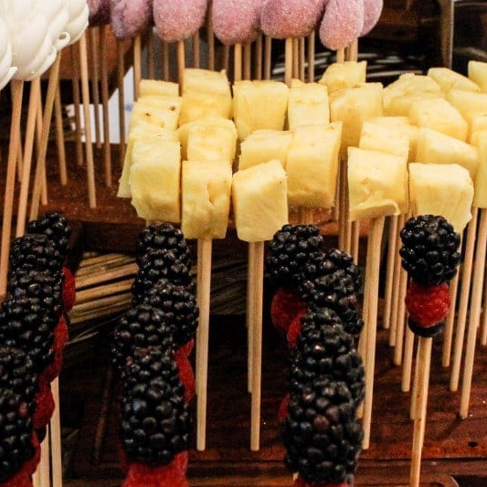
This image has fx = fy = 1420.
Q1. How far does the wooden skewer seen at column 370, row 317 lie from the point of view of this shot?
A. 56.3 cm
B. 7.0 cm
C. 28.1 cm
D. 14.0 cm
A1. A

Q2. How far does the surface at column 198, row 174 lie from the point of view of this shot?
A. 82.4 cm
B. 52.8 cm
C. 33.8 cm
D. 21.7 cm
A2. B

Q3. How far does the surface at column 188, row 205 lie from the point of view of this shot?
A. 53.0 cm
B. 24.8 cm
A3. A

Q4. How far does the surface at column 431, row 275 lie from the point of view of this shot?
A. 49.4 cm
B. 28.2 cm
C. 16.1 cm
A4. A

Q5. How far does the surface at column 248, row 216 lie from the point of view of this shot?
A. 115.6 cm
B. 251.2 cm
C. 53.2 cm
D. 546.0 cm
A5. C

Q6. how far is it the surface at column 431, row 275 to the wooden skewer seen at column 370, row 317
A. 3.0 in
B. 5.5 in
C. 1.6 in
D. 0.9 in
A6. A

